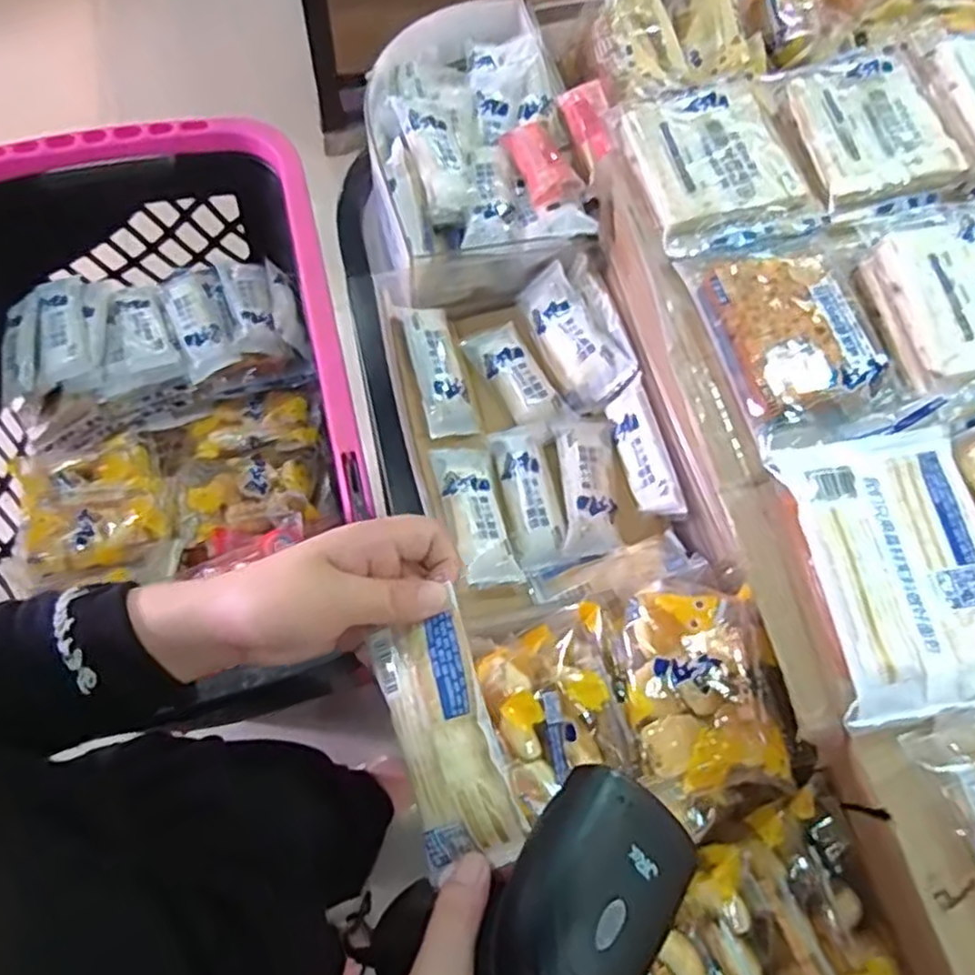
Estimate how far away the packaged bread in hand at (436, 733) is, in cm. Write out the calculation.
Opposite edges: (425, 620), (497, 866)
Real size: about 11.3 cm
Size in pixels = sqrt((497 - 425)^2 + (866 - 620)^2) = 256 px
Focal length: about 720 px
Distance from the camera = focal length * real size / size in pixels = 720 * 11.3 / 256 = 31.8 cm
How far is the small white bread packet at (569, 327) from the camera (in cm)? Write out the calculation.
Opposite edges: (539, 273), (614, 397)
Real size: about 12.3 cm
Size in pixels = sqrt((614 - 539)^2 + (397 - 273)^2) = 145 px
Distance from the camera = focal length * real size / size in pixels = 720 * 12.3 / 145 = 61.1 cm
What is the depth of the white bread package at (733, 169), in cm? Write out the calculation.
Opposite edges: (686, 89), (751, 246)
Real size: about 11.5 cm
Size in pixels = sqrt((751 - 686)^2 + (246 - 89)^2) = 170 px
Distance from the camera = focal length * real size / size in pixels = 720 * 11.5 / 170 = 48.7 cm
